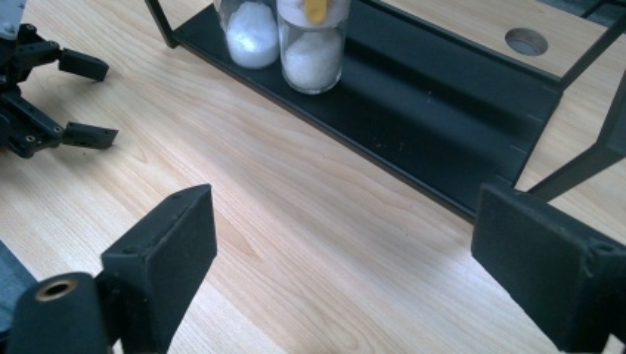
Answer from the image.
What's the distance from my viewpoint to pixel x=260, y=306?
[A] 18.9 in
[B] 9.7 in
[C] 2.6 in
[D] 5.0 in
B
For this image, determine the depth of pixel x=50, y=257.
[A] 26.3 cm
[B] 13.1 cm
A
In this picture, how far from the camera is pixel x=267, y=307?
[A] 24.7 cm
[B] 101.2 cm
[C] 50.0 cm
A
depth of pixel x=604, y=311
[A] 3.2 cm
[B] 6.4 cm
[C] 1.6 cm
B
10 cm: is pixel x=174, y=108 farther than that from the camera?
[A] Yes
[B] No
A
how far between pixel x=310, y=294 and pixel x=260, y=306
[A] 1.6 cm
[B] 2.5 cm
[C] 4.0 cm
C
